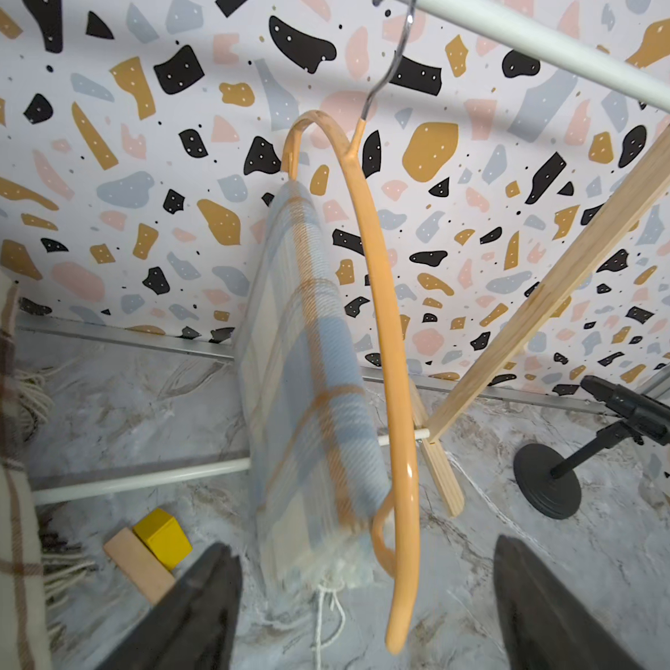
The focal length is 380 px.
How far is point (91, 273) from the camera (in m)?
0.479
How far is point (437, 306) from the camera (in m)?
0.576
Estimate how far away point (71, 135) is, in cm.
36.7
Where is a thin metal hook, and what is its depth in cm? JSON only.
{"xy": [395, 63], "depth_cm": 31.3}
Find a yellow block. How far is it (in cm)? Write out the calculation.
Position in the image: (160, 534)
Opposite edges: (146, 516), (183, 558)
Size in pixels = √((183 − 146)² + (558 − 516)²) = 56 px
Actual size ≈ 5.5 cm
Distance from the camera = focal length × actual size ÷ size in pixels = 380 × 5.5 ÷ 56 = 37.3 cm
